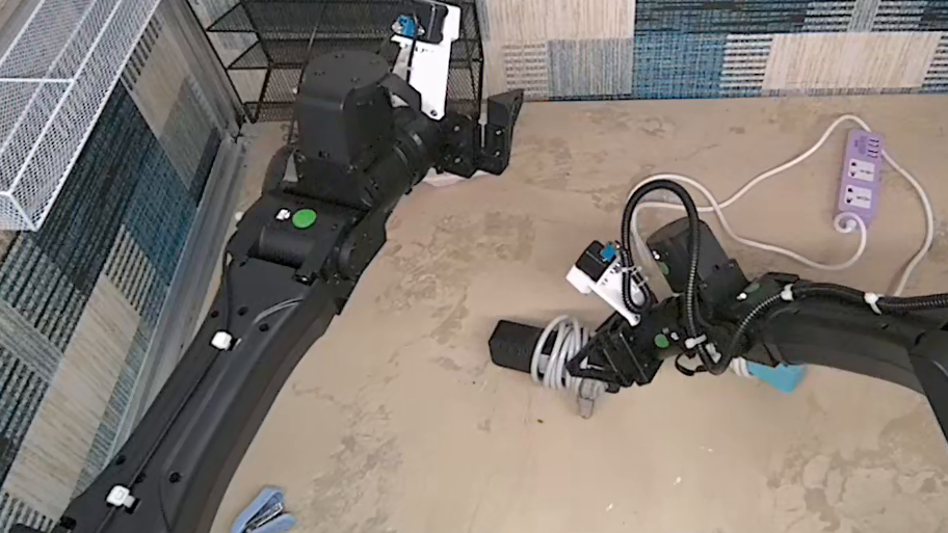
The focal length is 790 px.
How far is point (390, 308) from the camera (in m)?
1.01
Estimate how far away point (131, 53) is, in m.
0.82
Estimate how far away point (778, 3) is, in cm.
114.5
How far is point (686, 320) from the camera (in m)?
0.73
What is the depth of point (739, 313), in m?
0.70
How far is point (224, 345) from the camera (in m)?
0.46
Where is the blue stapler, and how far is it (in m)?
(267, 518), 0.821 m
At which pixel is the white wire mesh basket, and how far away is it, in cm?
(9, 157), 72.0 cm
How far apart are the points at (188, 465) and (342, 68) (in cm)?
26.9
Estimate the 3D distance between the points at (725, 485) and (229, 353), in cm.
59.4
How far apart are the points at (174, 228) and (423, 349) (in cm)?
42.3
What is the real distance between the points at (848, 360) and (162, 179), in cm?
91.9
